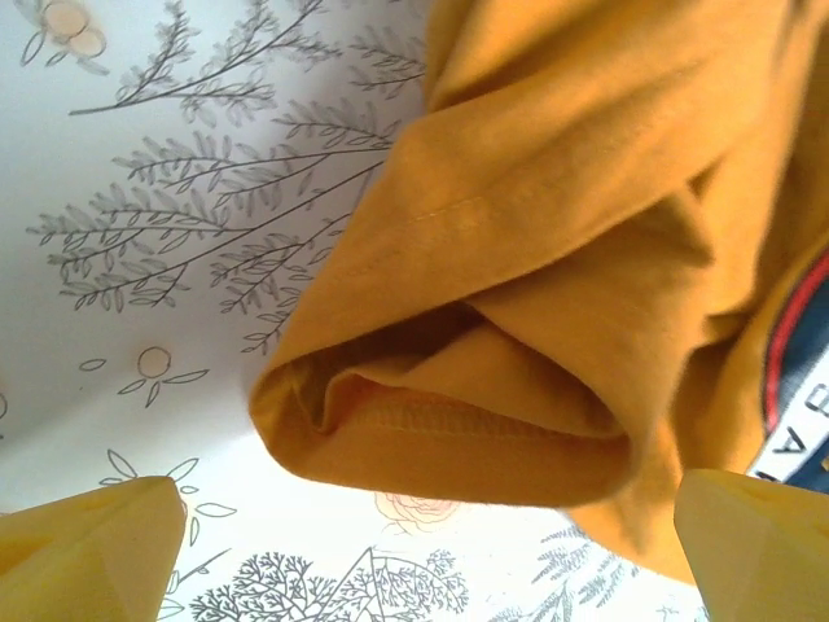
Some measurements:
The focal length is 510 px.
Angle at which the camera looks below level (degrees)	71
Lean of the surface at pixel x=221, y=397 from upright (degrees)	90
